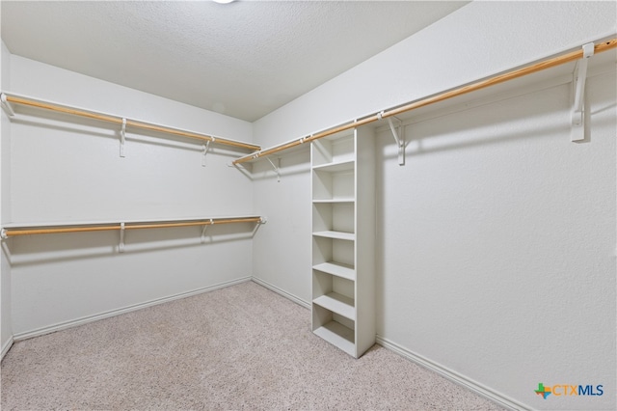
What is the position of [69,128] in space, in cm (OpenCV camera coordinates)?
(-223, -72, 203)

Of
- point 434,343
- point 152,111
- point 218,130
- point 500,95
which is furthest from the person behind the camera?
point 218,130

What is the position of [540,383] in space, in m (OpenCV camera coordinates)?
(1.22, 0.94, 1.14)

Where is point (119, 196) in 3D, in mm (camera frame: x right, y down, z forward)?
(-1993, -96, 2281)

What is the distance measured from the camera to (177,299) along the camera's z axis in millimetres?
2625

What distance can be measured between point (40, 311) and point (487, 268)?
11.6 ft

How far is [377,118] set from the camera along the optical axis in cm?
152

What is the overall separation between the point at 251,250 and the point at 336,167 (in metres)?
2.03

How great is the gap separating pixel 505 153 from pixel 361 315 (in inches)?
56.3

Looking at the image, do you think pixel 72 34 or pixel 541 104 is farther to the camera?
pixel 72 34

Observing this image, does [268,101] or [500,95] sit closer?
[500,95]

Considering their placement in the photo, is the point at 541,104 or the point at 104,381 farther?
the point at 104,381

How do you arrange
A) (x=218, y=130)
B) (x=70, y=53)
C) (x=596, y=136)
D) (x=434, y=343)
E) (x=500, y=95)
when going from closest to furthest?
(x=596, y=136) < (x=500, y=95) < (x=434, y=343) < (x=70, y=53) < (x=218, y=130)

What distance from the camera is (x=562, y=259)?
1.10 m

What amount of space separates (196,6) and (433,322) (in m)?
2.63

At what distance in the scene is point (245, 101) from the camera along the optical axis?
2656mm

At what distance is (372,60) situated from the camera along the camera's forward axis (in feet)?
6.03

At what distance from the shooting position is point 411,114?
61.7 inches

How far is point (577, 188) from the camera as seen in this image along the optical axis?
107cm

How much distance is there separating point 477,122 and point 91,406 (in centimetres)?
286

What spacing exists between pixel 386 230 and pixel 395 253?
20cm

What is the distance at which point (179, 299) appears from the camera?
2.63 m

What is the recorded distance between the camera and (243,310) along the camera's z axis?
237cm
